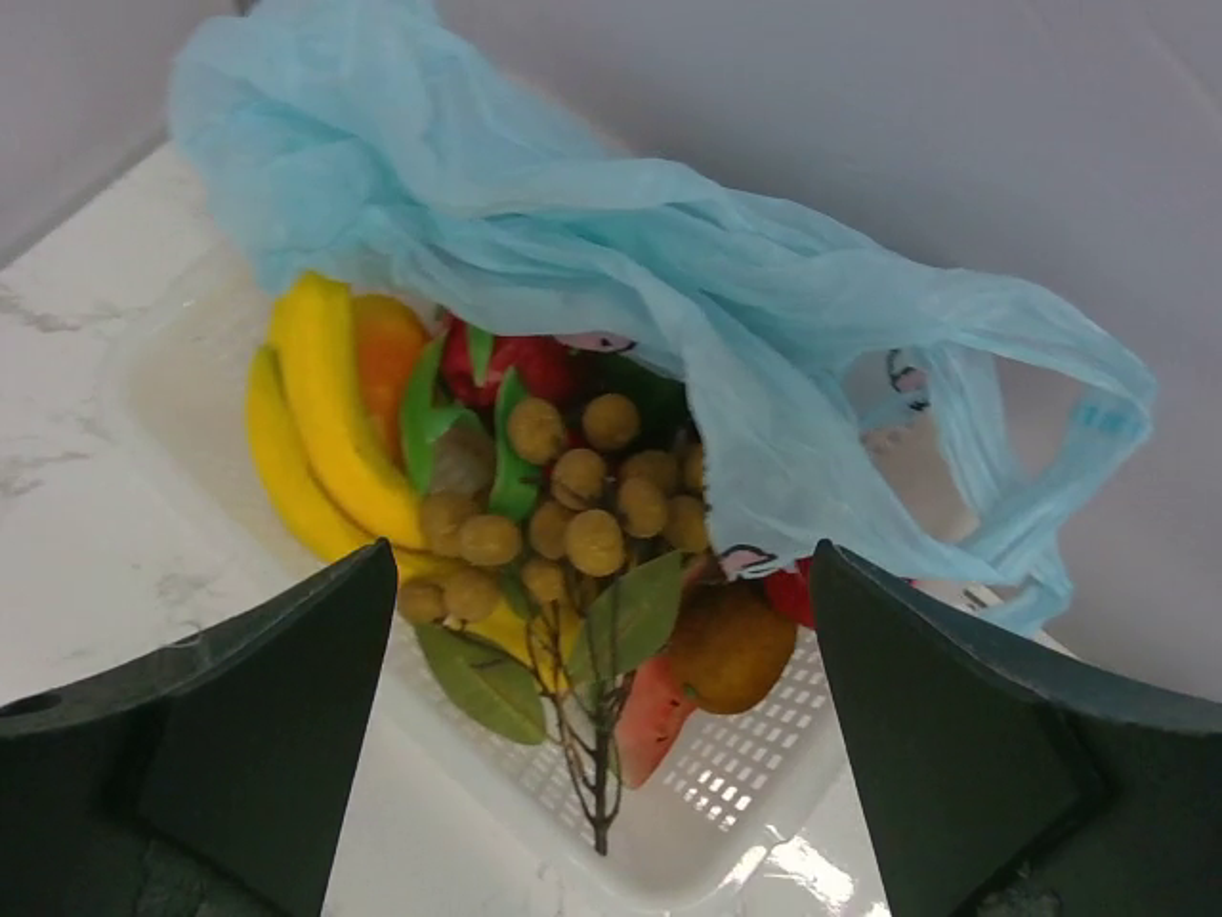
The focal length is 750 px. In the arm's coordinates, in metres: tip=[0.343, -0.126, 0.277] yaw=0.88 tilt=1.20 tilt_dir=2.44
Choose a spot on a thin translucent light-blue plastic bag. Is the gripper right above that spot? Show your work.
Thin translucent light-blue plastic bag: pixel (367, 153)
Going straight down, the gripper lands at: (590, 638)
Offset right in the picture ≈ -0.090 m
Offset up in the picture ≈ 0.185 m
Picture right, in the arm's axes = (cos(yaw), sin(yaw)) = (cos(0.88), sin(0.88)) = (0.637, 0.771)
Picture up, in the arm's axes = (-sin(yaw), cos(yaw)) = (-0.771, 0.637)
Move = offset right × picture right + offset up × picture up = -0.090 × (0.637, 0.771) + 0.185 × (-0.771, 0.637) = (-0.200, 0.048) m
Goal = tip + move = (0.343, -0.126) + (-0.200, 0.048) = (0.143, -0.078) m
Distance to move = √((-0.200)² + 0.048²) = 0.206 m
Lined up (within 0.02 m)? 0.206 ≥ 0.02, so no
